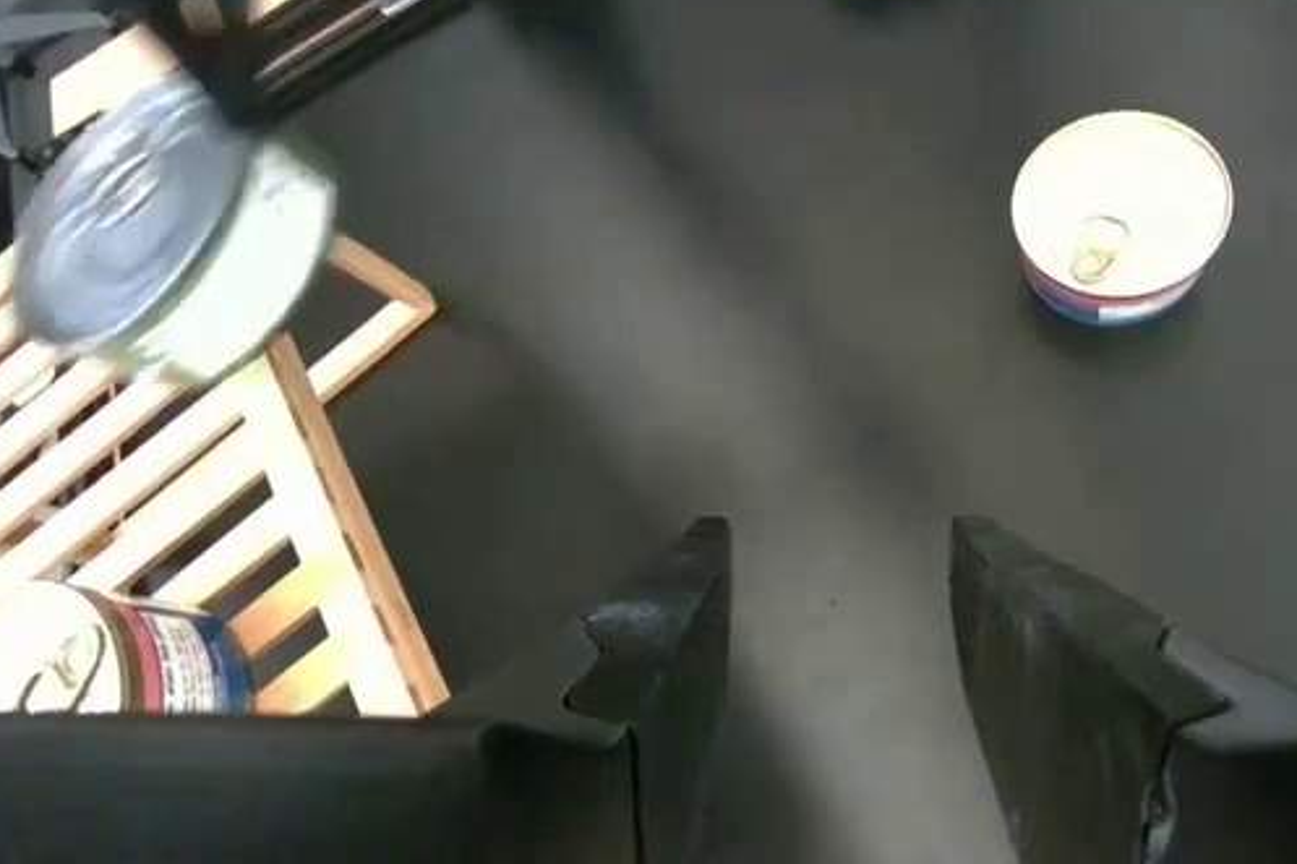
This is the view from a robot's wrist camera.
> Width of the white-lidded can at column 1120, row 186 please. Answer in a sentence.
The white-lidded can at column 1120, row 186 has a width of 8.2 centimetres.
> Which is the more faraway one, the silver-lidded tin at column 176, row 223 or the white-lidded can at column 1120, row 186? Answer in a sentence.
Of the silver-lidded tin at column 176, row 223 and the white-lidded can at column 1120, row 186, the more distant from the viewpoint is the white-lidded can.
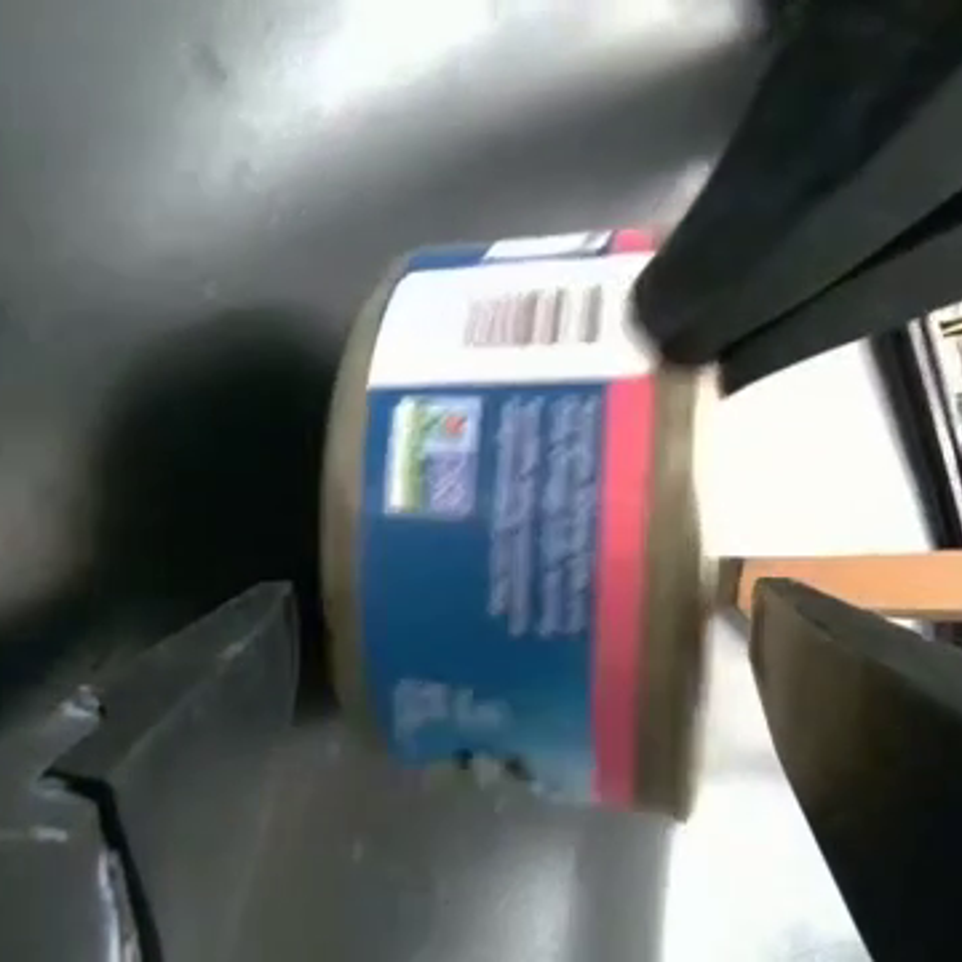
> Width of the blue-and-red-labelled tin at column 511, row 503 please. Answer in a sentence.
The blue-and-red-labelled tin at column 511, row 503 has a width of 4.3 centimetres.
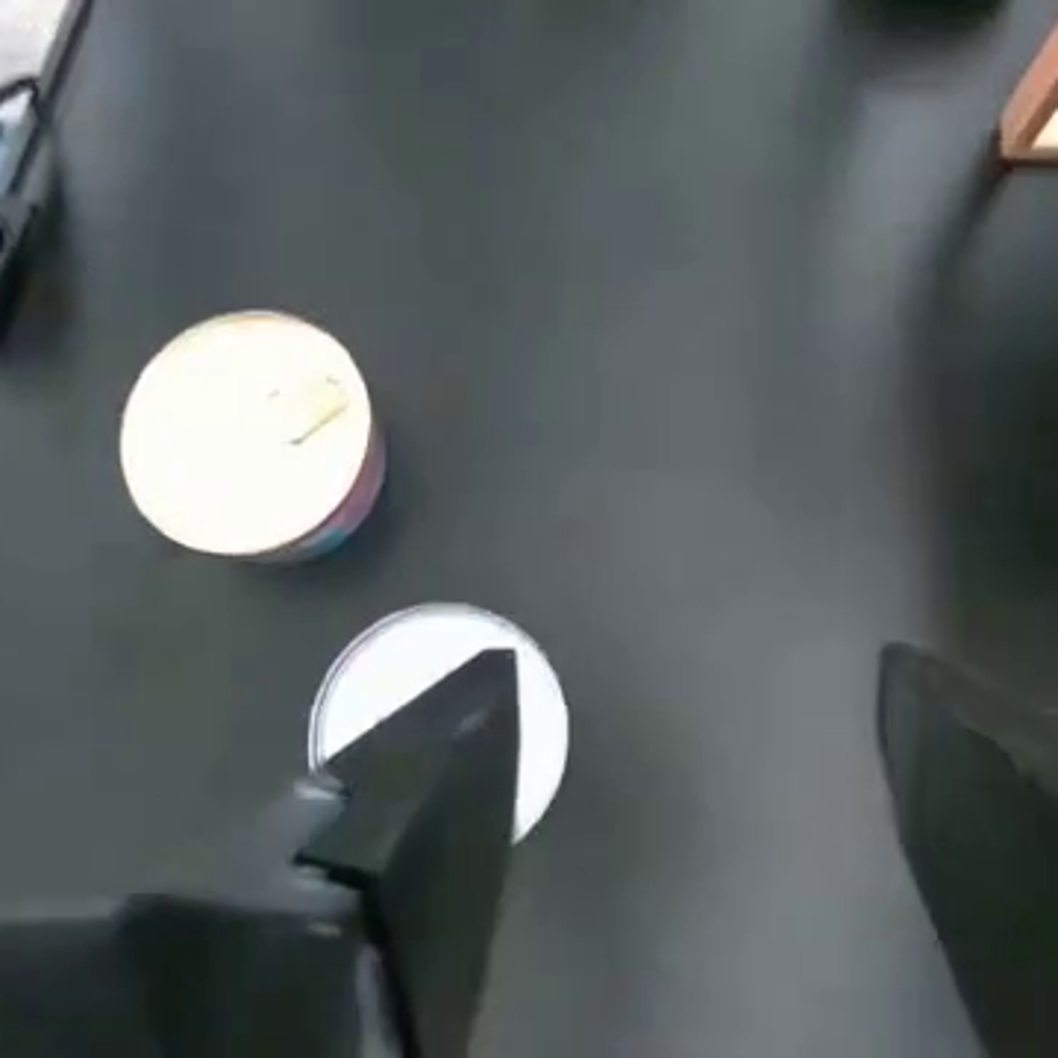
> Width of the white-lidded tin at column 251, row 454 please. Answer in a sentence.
The white-lidded tin at column 251, row 454 has a width of 8.6 centimetres.
